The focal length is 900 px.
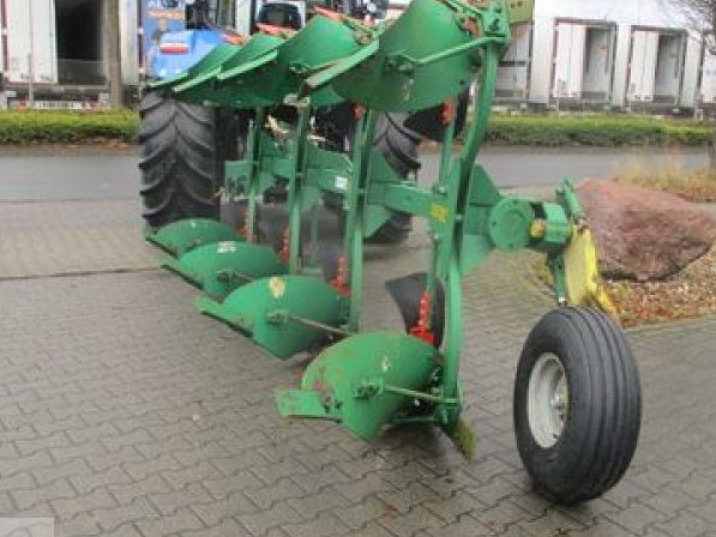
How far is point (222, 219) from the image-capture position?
7.97 m

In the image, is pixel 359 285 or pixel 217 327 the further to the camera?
pixel 217 327

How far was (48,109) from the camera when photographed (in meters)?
19.2

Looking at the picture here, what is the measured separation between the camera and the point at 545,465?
3325mm

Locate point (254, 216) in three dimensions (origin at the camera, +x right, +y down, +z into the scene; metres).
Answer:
(-0.73, -0.37, 6.40)

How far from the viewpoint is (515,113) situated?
972 inches

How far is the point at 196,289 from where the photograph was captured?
635 centimetres

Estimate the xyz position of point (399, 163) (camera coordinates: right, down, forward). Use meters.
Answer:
(0.35, -0.88, 7.54)

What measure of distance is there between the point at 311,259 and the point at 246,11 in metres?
3.59

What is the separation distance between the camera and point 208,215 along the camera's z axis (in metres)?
7.41

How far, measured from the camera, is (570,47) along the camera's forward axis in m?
25.6

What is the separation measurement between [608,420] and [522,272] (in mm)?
4372

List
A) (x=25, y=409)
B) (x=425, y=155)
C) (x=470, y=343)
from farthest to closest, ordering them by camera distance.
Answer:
(x=425, y=155), (x=470, y=343), (x=25, y=409)

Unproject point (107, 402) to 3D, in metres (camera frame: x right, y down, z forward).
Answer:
(-1.18, 0.63, 4.31)

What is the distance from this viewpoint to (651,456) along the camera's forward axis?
12.8 feet

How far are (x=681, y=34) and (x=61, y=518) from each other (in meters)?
26.8

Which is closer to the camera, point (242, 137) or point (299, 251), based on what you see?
point (299, 251)

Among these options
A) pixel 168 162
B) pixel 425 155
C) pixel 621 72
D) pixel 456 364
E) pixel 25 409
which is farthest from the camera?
pixel 621 72

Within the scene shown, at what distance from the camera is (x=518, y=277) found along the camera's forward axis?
7195mm

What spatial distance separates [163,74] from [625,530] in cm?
523

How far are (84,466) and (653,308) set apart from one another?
4170 millimetres

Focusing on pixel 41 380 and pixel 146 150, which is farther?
pixel 146 150

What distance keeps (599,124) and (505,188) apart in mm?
10110
